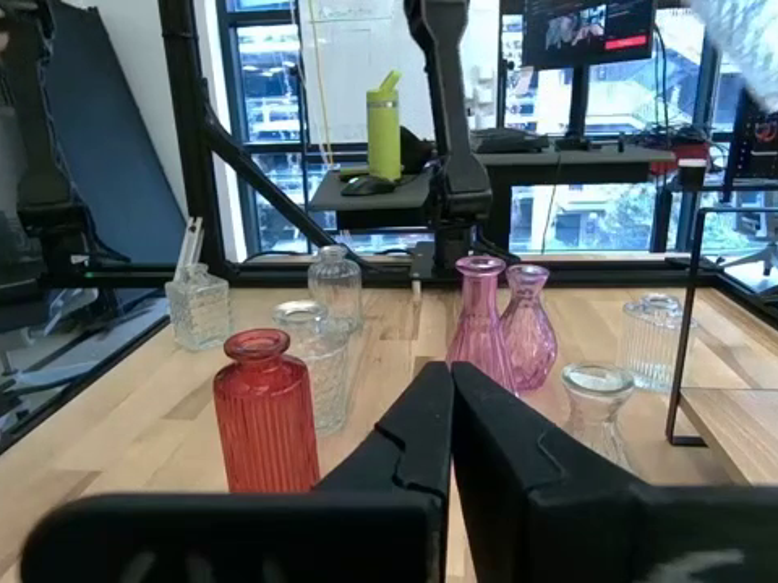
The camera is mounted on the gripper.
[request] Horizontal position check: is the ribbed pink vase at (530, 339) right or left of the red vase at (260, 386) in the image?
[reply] right
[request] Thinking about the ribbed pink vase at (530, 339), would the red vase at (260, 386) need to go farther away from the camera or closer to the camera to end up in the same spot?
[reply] farther
